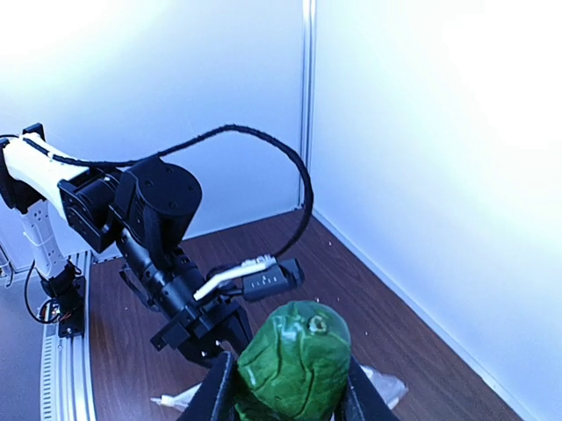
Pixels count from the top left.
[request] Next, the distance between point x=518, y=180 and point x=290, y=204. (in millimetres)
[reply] Just about 743 millimetres.
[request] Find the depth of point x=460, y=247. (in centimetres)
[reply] Roughly 51.3 centimetres from the viewpoint.
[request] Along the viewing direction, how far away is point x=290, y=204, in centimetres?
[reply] 102.7 centimetres, roughly.
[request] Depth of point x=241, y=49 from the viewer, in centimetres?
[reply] About 70.3 centimetres from the camera.
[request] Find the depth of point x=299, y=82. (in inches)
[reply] It's roughly 32.9 inches from the lens.
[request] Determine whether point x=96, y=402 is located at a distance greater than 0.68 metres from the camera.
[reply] No.
